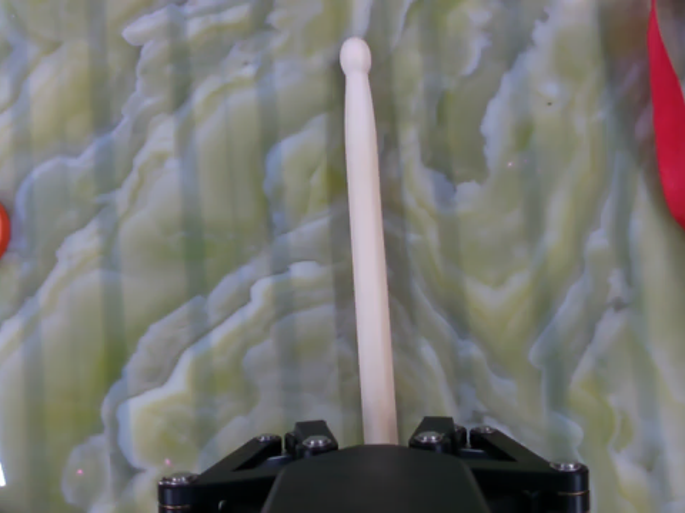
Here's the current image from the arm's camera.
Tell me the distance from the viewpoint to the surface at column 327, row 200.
306mm
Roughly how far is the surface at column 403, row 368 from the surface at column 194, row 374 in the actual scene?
97mm
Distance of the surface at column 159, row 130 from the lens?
318mm
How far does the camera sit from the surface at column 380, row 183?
305mm
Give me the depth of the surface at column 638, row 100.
294mm
